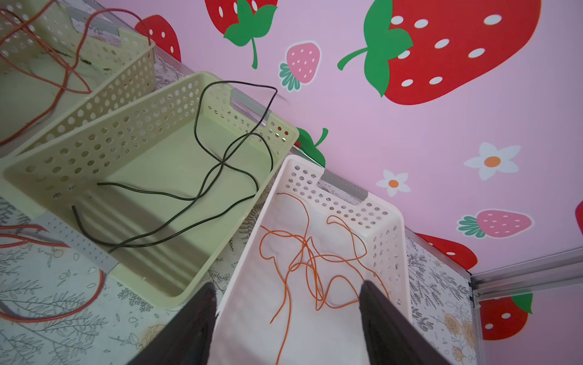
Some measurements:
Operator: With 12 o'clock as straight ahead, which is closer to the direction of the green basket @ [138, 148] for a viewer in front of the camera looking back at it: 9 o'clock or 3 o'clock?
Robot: 3 o'clock
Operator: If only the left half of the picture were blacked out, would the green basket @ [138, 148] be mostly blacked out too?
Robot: yes
